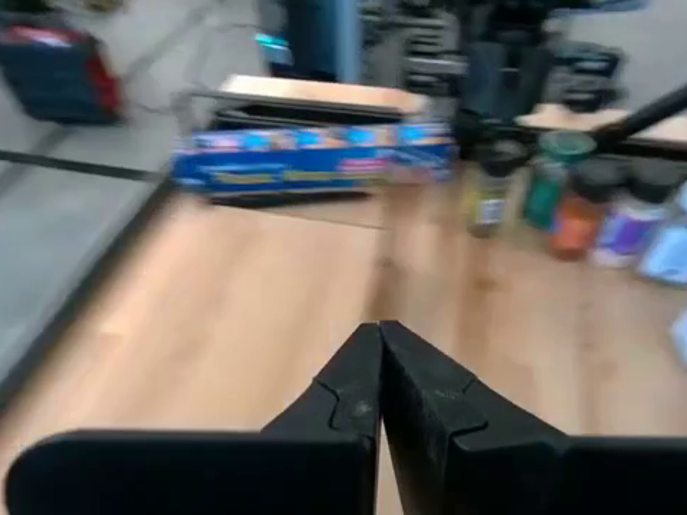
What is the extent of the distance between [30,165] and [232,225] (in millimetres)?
2030

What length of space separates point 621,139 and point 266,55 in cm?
219.1

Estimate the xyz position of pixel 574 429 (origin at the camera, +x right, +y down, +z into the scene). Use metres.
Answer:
(0.190, 0.142, 0.382)

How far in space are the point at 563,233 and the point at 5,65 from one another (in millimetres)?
2517

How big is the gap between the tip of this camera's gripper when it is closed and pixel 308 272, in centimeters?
33.9

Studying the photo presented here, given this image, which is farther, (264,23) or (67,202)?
(264,23)

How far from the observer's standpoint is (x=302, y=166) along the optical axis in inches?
22.75

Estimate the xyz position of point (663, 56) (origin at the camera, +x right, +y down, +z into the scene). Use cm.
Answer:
(179.0, -112.6, 262.3)

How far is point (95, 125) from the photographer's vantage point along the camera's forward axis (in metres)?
2.23

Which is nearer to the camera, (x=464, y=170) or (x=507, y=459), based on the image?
(x=507, y=459)

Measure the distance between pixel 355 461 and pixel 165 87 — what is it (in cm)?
280.3

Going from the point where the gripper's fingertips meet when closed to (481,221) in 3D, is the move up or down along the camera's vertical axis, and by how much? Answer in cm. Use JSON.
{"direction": "up", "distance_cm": 6.1}

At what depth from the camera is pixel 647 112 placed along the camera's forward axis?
0.55m

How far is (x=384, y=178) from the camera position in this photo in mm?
595

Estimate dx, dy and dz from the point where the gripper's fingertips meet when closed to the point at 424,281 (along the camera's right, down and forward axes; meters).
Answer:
(0.078, 0.005, 0.387)

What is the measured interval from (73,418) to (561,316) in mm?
462

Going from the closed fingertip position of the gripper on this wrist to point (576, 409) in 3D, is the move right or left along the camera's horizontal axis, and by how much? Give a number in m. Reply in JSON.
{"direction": "right", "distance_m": 0.189}

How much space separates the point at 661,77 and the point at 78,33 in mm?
2897

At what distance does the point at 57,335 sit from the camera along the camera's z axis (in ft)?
1.47

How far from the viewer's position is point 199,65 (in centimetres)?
266.5

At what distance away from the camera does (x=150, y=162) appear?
201.6 centimetres

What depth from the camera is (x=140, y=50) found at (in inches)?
111.44

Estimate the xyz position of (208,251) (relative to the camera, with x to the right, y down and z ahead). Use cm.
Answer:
(-13.8, -0.7, 47.0)

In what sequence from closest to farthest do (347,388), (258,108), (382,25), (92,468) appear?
(92,468) < (347,388) < (258,108) < (382,25)

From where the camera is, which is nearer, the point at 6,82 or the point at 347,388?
the point at 347,388

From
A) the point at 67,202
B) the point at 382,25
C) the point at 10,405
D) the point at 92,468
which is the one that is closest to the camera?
the point at 92,468

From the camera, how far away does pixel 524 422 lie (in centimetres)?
6.1
